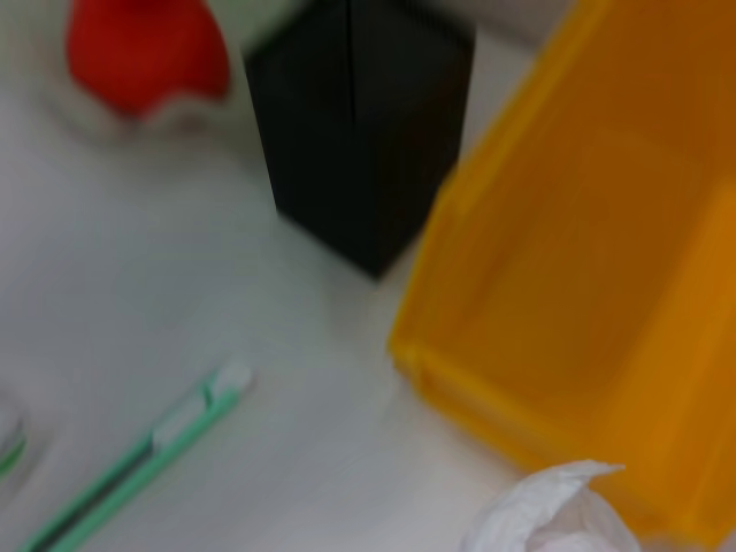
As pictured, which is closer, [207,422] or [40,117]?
[207,422]

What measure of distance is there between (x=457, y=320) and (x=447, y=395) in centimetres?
6.0

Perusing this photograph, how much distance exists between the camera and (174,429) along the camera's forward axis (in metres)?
0.32

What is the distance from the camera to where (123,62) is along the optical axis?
0.37 metres

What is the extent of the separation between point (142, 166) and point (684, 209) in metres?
0.30

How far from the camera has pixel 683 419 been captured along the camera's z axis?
0.33 metres

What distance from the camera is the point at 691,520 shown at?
0.26 meters

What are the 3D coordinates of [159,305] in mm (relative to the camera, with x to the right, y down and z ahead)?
(-111, 14, 357)

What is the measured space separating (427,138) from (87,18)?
0.650 ft

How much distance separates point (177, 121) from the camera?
0.40 meters

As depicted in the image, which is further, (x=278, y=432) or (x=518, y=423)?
(x=278, y=432)

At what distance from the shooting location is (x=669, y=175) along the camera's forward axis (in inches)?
15.63

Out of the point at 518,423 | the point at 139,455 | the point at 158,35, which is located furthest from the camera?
the point at 158,35

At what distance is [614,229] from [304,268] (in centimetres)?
16.9

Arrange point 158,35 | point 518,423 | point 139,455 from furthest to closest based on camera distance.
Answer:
point 158,35, point 139,455, point 518,423

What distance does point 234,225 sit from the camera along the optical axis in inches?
14.95

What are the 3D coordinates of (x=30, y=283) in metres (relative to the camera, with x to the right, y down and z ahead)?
(-0.178, 0.003, 0.363)

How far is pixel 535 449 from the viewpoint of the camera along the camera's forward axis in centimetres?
28.6

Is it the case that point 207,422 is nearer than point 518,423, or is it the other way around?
point 518,423

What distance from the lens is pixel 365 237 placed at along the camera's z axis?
33.6 cm

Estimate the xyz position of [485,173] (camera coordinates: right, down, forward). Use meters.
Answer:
(0.040, -0.038, 0.256)

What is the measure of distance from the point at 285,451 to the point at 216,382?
46mm

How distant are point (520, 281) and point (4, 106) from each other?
0.32 meters
